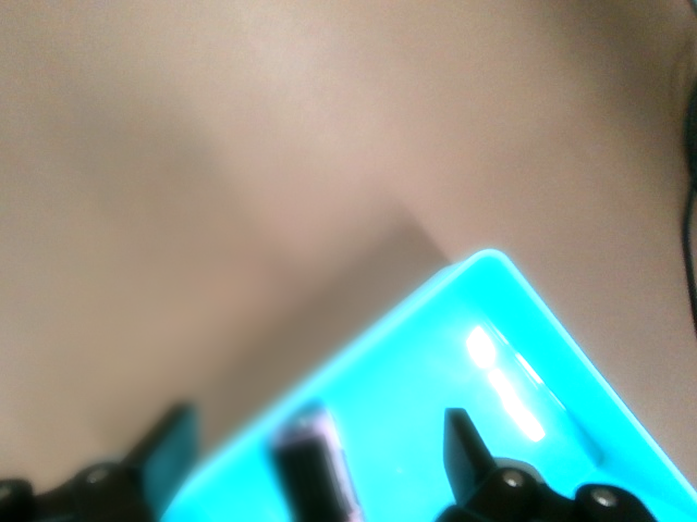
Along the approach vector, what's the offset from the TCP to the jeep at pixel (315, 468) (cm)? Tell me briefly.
Something like 13.6 cm.
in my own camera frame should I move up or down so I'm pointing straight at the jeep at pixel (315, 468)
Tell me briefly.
Direction: down.
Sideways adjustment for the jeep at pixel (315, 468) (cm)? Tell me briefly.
Something like 1.4 cm left.
